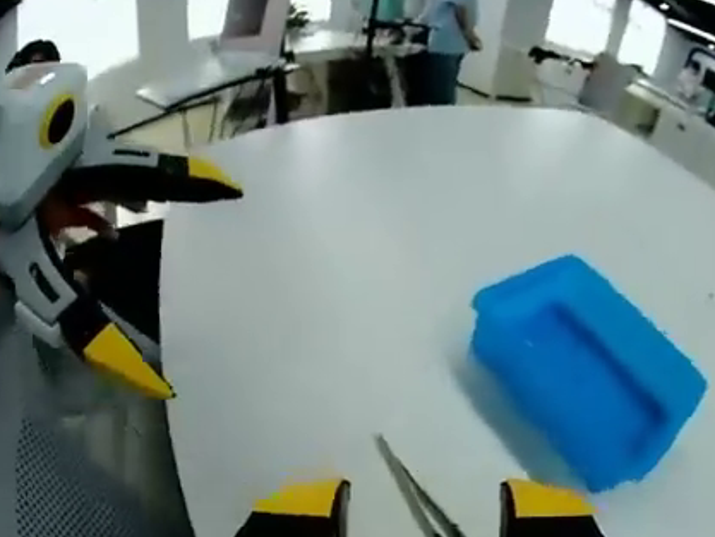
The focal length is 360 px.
> Distance of the spot at pixel [534, 54] relative to the tweezers at pixel [432, 517]? Reply in plain English.
The tweezers at pixel [432, 517] and the spot at pixel [534, 54] sit about 3.566m from each other.
> Tell me if the tweezers at pixel [432, 517] is nearer to the camera than 0.08m.
no
> Need to know if the spot at pixel [465, 340] is further from the camera than the spot at pixel [300, 208].
no
> Need the closer of the spot at pixel [311, 201] and the spot at pixel [534, 54] to the camera. Reply in plain English.
Depth-wise, of the spot at pixel [311, 201] and the spot at pixel [534, 54], the nearer is the spot at pixel [311, 201].
> Is the gap between the camera and the spot at pixel [542, 52] smaller than 1m?
no
> What's the distance to the spot at pixel [535, 26] from the camera position? Reply in plain English.
The distance between the lens and the spot at pixel [535, 26] is 2.969m.
> What's the 3D distance the spot at pixel [300, 208] to the spot at pixel [311, 201]? Reply in plain English.
The distance separating the spot at pixel [300, 208] and the spot at pixel [311, 201] is roughly 0.019m.
